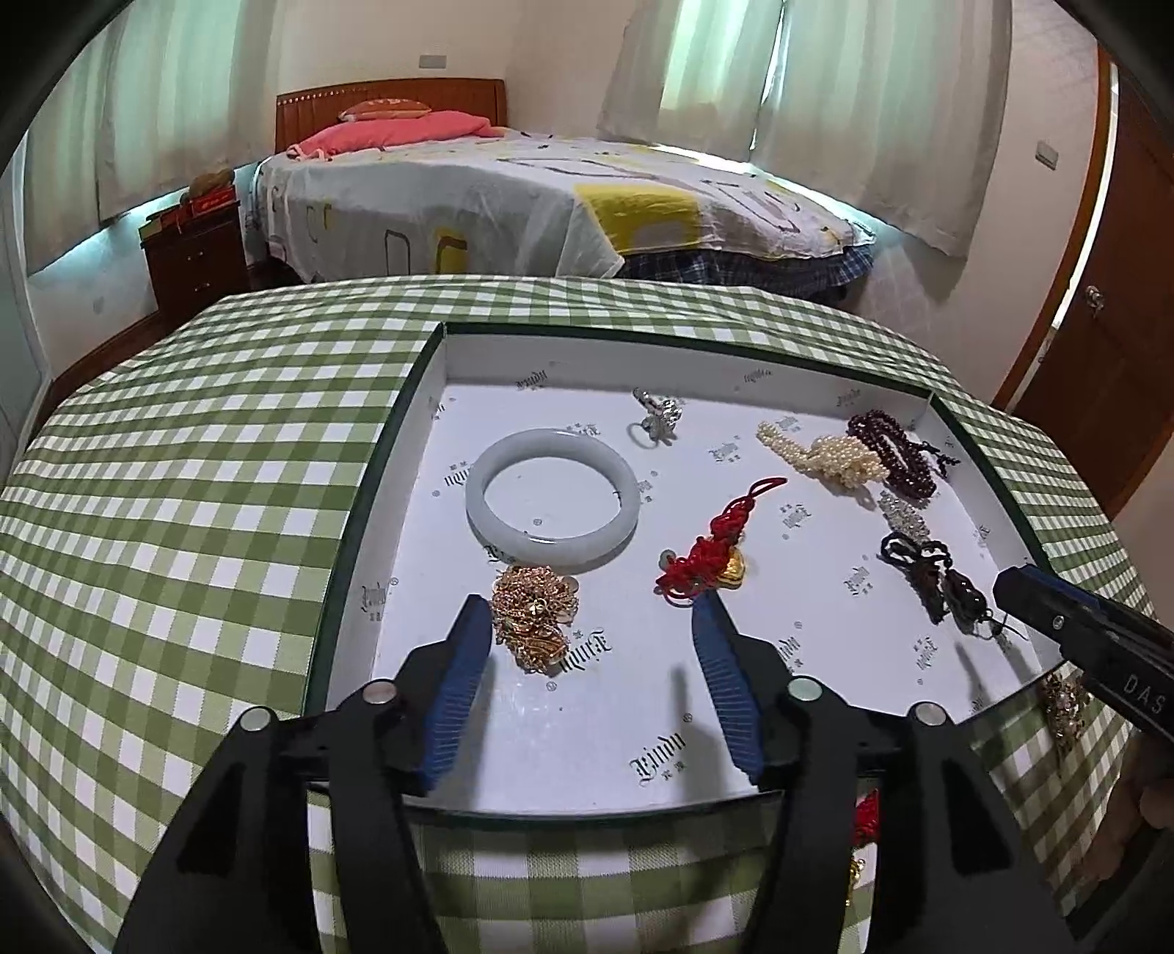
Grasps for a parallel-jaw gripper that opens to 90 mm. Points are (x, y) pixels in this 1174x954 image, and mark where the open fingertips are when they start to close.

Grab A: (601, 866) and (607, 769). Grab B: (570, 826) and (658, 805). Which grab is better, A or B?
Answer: A

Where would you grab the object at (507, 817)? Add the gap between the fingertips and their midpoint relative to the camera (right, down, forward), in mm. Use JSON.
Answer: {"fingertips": [[611, 776], [619, 857]], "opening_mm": 25, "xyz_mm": [6, 88, 99]}

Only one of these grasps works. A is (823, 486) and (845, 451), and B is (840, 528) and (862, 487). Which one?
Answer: A

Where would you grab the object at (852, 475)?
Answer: [[826, 433], [884, 521]]

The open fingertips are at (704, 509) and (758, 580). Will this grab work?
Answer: Yes

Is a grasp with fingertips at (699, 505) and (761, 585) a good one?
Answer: Yes

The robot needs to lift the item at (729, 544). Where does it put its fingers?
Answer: [[671, 511], [760, 600]]

